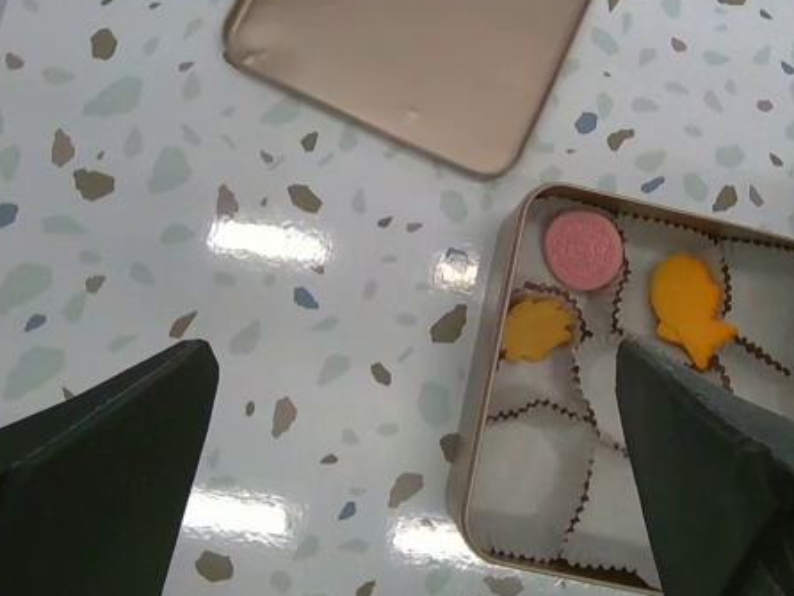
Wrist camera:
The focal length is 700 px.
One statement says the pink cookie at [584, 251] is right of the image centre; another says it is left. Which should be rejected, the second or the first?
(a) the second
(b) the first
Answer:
(a) the second
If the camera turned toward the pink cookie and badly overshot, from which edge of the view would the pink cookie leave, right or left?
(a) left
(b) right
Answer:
(a) left
